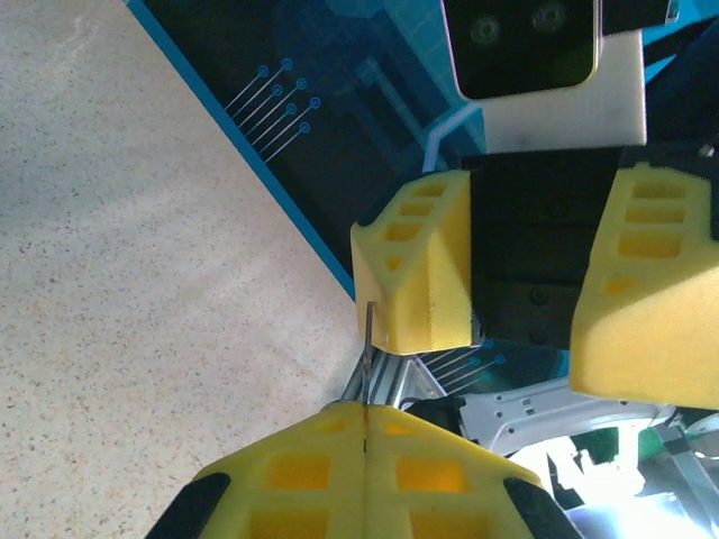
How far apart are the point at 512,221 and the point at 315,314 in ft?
1.608

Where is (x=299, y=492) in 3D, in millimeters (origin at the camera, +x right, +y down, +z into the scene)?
(-8, 31, 61)

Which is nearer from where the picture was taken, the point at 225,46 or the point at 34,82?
the point at 34,82

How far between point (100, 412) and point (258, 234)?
1.091 feet

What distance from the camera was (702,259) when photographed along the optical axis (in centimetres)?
7.7

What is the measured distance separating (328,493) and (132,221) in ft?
1.487

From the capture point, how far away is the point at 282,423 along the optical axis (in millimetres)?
464

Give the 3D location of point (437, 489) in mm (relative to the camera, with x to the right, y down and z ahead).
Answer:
(12, 35, 69)

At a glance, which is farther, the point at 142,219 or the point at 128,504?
the point at 142,219

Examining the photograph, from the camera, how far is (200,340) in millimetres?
436

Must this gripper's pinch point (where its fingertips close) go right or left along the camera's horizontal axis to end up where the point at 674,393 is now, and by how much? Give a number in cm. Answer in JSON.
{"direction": "right", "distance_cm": 5.7}

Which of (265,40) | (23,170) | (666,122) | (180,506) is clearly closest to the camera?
(180,506)

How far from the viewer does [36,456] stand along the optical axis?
0.281 metres

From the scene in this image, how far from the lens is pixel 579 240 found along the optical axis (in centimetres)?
14.0

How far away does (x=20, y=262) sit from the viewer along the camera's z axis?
1.100ft

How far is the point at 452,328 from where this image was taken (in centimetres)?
13.0

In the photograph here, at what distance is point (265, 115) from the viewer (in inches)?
28.73

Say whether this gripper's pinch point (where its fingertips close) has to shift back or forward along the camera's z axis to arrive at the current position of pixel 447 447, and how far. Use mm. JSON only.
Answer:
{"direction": "back", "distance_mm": 22}

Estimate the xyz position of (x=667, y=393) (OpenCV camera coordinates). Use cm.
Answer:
(5.7, 2.3, 8.0)

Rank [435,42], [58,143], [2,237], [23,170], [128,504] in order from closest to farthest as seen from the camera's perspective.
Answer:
[128,504], [2,237], [23,170], [58,143], [435,42]

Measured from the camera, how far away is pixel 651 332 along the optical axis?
0.076 m

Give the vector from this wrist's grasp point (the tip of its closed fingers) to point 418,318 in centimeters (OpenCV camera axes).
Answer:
(1.3, -2.2, 1.4)

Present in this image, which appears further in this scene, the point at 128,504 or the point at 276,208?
the point at 276,208

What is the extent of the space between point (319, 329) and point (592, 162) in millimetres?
509

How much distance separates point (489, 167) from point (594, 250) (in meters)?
0.068

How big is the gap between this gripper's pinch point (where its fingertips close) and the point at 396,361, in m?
0.663

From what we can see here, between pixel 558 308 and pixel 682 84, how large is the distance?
11.2 centimetres
